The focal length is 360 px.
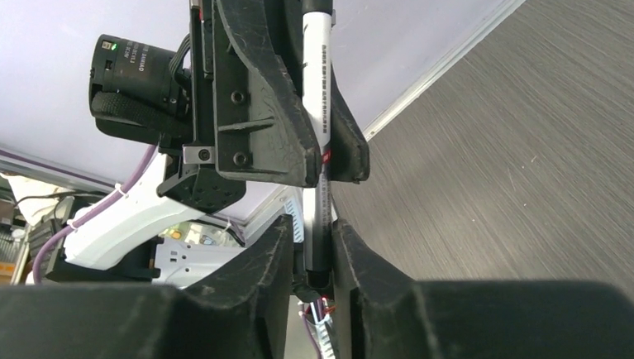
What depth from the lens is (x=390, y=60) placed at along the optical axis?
2.306 feet

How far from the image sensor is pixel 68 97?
0.59 meters

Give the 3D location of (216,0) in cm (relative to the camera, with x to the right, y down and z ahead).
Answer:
(-4.5, -8.0, 15.9)

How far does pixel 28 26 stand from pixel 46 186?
0.33 meters

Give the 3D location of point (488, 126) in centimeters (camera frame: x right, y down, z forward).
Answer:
(27.3, -8.5, 56.4)

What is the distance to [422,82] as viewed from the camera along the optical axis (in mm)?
694

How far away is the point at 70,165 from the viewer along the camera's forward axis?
2.275 ft

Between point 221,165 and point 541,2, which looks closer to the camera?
point 221,165

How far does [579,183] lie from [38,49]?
0.78 m

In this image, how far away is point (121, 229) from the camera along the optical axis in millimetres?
364

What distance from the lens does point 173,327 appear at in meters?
0.03

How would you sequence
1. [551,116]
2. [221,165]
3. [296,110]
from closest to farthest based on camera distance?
[296,110] → [221,165] → [551,116]

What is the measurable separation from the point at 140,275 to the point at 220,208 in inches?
7.84

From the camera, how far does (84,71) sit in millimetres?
564

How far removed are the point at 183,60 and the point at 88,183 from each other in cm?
58.9

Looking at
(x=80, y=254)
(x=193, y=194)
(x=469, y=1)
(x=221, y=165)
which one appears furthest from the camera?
(x=469, y=1)

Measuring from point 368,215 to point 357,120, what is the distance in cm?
23.6

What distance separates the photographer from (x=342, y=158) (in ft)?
0.43

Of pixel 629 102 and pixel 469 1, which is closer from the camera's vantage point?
pixel 629 102

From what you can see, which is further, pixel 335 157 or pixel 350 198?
pixel 350 198

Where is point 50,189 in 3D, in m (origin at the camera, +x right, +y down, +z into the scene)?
(-0.526, 0.020, 0.701)

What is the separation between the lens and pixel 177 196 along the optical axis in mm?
319

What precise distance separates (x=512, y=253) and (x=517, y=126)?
0.620ft
